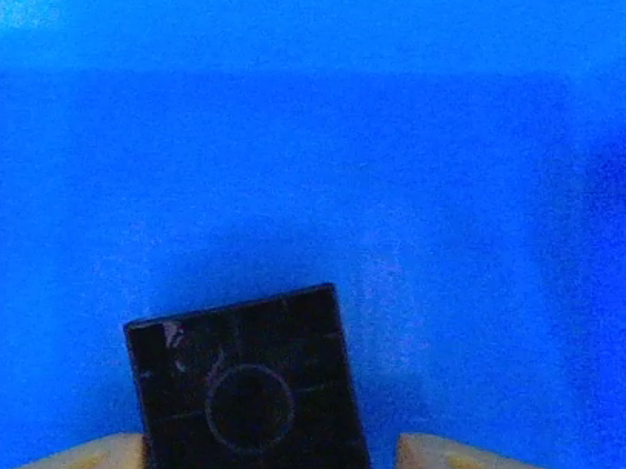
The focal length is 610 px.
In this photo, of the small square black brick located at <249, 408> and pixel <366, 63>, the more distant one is pixel <366, 63>.
